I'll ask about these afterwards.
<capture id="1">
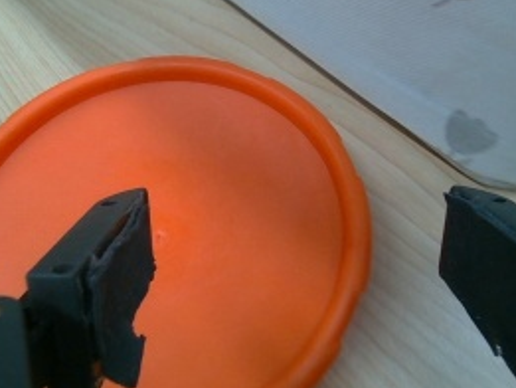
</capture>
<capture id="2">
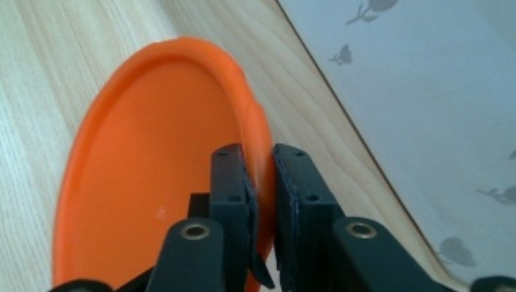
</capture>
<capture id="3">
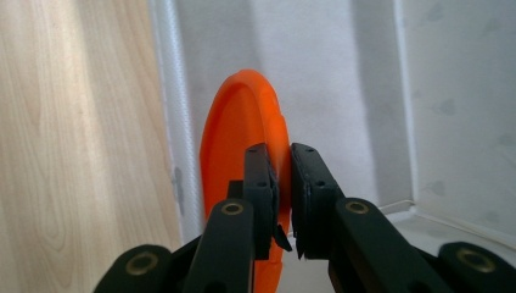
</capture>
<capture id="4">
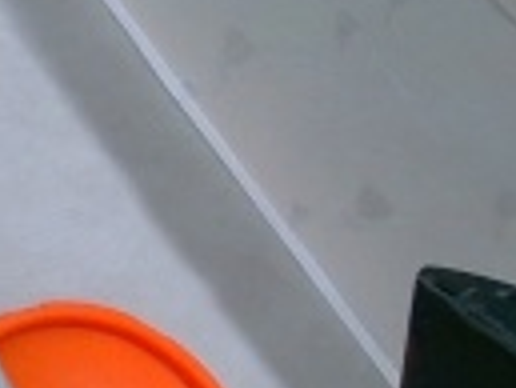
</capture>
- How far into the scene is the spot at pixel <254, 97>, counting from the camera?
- 449 mm
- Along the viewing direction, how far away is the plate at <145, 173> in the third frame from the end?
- 173 mm
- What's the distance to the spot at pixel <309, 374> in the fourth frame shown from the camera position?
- 416 mm
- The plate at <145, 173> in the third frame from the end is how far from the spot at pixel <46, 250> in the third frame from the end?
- 74 mm
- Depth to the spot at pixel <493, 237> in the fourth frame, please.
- 390 mm
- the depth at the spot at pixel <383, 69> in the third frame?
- 321 mm
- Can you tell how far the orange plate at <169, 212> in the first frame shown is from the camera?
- 166 mm
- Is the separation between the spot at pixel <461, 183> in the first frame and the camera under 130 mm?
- no
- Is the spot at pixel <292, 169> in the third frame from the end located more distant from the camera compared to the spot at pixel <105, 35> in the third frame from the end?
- no
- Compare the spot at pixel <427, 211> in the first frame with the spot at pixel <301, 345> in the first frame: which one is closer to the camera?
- the spot at pixel <301, 345> in the first frame
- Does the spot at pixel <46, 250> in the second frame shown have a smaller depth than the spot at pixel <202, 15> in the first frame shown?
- yes
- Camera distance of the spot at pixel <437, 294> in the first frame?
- 152 mm
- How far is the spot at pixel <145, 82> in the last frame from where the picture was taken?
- 467 mm
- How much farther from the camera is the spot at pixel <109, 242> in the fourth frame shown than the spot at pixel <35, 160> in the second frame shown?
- 202 mm
